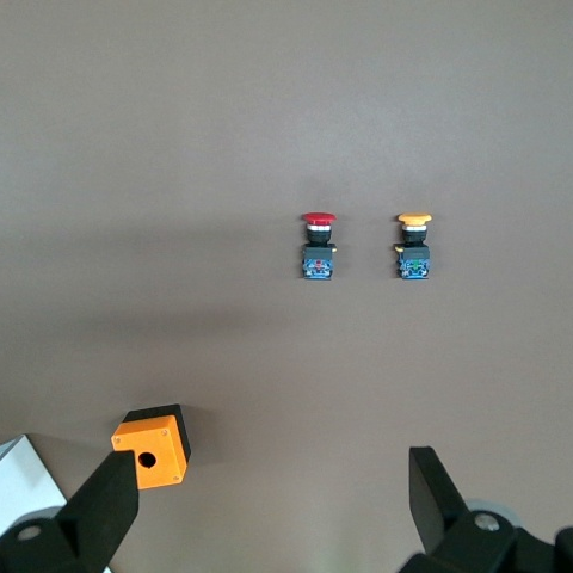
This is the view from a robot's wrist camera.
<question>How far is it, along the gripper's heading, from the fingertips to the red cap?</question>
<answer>15.3in</answer>
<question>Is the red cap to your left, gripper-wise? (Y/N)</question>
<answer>N</answer>
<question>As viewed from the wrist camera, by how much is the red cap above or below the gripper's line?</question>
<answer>Up: 3.7in</answer>
